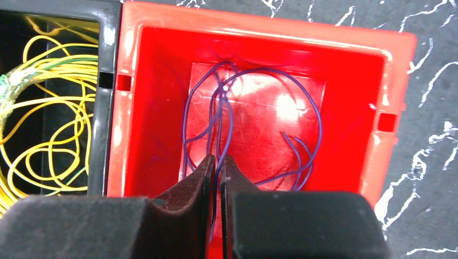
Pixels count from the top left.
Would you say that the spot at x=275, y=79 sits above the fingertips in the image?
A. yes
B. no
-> A
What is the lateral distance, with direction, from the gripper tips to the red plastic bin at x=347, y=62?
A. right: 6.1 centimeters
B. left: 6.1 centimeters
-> A
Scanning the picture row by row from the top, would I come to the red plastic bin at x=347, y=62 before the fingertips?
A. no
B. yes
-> B
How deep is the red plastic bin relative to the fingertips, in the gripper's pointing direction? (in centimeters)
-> 0.8 centimeters
